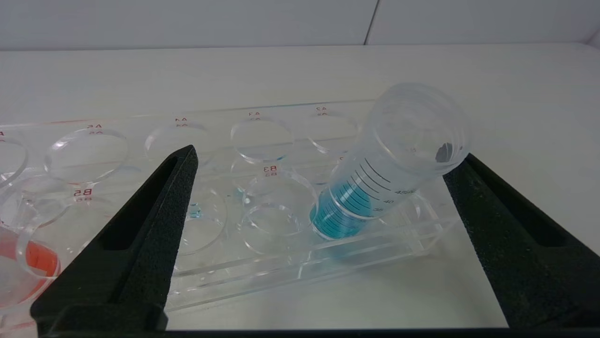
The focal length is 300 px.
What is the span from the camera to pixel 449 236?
0.725ft

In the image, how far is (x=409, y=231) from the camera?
8.54 inches

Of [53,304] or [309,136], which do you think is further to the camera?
[309,136]

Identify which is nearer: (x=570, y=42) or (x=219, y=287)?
(x=219, y=287)

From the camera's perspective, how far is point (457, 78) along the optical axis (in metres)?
0.363

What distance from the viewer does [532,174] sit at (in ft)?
0.909

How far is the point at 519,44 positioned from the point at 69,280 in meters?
0.588

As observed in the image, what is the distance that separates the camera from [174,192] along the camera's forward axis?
0.305 ft

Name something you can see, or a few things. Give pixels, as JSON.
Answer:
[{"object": "clear many-holed plastic tube rack", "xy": [262, 263]}]

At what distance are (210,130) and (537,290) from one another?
229 mm

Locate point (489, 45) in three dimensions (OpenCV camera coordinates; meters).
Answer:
(0.275, -0.179, 0.438)

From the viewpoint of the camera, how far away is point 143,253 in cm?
7.2

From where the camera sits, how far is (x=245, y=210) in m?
0.202

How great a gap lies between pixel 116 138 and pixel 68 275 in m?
0.194

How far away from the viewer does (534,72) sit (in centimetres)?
40.6

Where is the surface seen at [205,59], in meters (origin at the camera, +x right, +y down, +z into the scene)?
(-0.097, -0.113, 0.309)

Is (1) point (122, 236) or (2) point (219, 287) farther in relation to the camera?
(2) point (219, 287)

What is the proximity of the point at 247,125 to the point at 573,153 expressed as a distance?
325 mm
